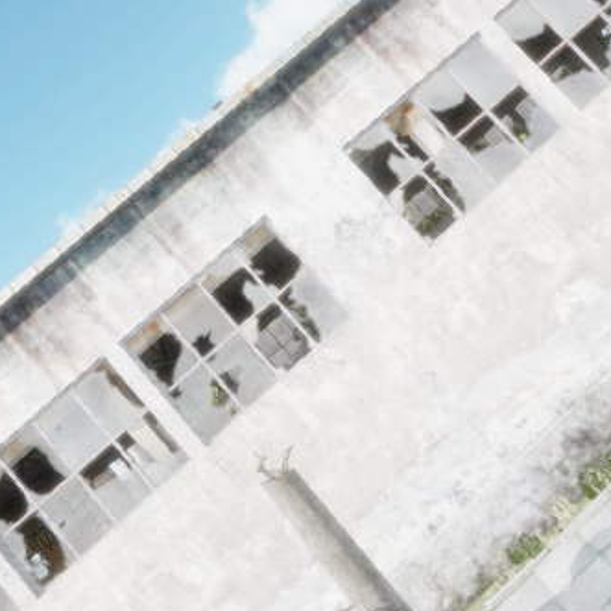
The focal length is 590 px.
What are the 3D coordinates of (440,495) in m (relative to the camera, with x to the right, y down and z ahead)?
(2.55, 3.53, 11.12)

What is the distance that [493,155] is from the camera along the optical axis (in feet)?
128

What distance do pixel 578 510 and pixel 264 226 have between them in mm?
9064

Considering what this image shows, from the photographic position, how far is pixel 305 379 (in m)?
11.4

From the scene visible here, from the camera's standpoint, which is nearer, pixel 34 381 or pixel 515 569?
pixel 515 569

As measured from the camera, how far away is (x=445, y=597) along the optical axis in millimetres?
11023

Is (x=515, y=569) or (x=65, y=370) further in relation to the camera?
(x=65, y=370)

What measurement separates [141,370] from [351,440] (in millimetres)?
4229

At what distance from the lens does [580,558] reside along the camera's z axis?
956 centimetres

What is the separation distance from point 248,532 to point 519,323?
21.2ft

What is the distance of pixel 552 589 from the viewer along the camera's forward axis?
9.47 metres

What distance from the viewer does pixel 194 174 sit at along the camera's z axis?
459 inches

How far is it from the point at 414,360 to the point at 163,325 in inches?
252

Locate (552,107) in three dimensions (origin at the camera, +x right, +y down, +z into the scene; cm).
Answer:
(497, -398, 1142)

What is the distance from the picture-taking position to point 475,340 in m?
11.2

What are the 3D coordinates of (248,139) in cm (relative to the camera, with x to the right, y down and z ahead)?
(-111, -332, 1164)

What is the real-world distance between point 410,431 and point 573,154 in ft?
20.7

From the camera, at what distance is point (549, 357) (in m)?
11.1

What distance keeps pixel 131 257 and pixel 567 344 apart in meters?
8.58

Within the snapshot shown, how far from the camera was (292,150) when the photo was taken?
11.6 m
